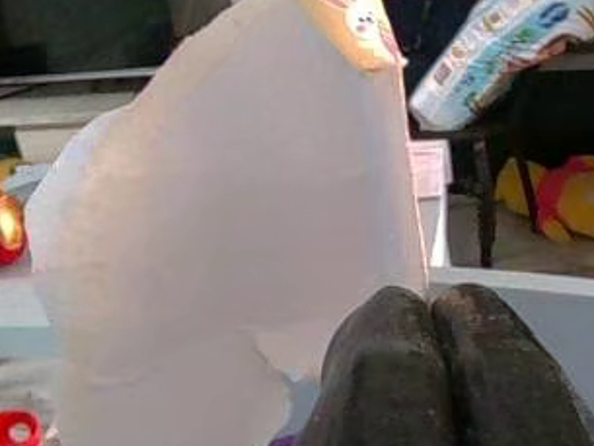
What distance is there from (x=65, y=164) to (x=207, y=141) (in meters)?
0.034

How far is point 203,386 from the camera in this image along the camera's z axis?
146mm

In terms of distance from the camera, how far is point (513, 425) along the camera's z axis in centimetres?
6.3

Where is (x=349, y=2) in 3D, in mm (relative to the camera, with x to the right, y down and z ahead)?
(7, -31, 114)

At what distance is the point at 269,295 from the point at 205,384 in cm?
2.0

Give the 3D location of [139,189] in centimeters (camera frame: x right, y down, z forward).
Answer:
(-2.8, -0.6, 14.2)

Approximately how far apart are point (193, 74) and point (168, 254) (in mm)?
32

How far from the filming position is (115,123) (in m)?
0.150

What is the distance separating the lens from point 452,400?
69mm

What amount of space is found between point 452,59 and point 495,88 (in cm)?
10.1

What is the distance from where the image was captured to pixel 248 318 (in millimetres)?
150

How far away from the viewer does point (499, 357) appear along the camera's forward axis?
7.2cm

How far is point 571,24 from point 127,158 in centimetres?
133.6

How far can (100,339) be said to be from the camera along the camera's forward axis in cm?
14.3

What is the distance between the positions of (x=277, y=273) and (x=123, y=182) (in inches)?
1.26

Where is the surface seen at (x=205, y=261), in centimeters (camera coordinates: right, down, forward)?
(-1.7, 0.7, 14.5)

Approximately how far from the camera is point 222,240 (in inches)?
5.71

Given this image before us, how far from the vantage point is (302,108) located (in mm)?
133
